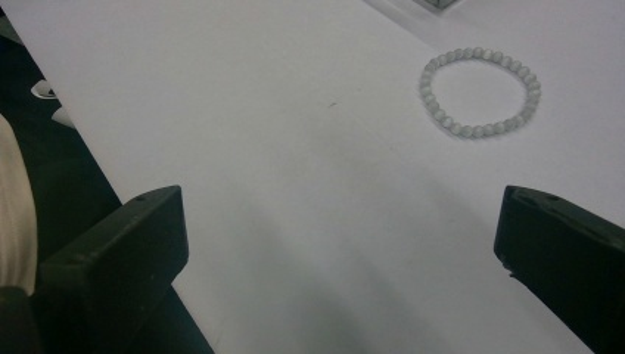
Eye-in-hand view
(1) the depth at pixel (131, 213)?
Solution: approximately 7.3 cm
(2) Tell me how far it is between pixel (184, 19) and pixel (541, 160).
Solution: approximately 23.7 cm
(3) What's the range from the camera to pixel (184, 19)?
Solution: approximately 22.2 cm
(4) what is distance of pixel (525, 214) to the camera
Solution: approximately 8.1 cm
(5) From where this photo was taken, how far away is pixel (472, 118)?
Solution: approximately 17.3 cm
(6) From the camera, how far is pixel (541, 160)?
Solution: approximately 16.1 cm
